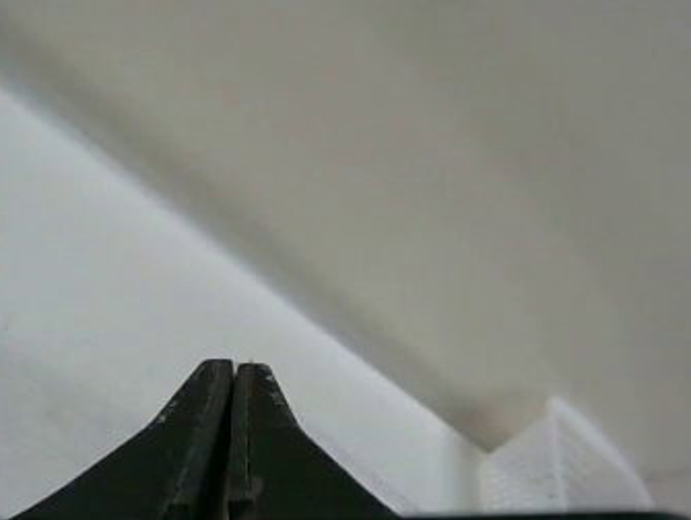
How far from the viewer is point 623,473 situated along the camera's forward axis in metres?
0.964

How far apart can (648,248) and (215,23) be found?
15.83 inches

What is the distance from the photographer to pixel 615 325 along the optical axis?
77.8 centimetres

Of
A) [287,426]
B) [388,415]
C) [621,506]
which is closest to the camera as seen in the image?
[287,426]

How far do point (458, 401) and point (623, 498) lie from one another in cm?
25.1

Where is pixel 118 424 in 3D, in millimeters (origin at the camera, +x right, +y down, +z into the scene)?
(-153, 111, 526)

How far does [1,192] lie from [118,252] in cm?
10.1

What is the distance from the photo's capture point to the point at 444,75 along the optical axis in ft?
1.897

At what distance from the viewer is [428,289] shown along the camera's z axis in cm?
75.4

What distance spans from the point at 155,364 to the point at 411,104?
26.6 centimetres

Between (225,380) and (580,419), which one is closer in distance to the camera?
(225,380)

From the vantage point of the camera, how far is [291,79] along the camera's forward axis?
0.585 meters

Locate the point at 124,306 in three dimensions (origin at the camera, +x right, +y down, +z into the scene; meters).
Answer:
(-0.162, 0.034, 0.576)

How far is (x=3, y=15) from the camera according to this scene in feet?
1.807

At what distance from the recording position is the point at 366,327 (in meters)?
0.796

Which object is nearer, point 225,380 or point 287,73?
point 225,380

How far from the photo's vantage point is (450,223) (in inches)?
27.13

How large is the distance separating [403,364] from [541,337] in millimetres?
138

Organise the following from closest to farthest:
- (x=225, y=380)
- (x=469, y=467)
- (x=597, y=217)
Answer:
(x=225, y=380), (x=597, y=217), (x=469, y=467)

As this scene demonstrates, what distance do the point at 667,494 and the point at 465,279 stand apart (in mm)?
444

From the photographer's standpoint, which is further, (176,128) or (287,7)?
(176,128)

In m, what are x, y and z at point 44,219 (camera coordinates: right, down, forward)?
(-0.212, -0.028, 0.548)

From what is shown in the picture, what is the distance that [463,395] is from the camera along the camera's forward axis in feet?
2.889
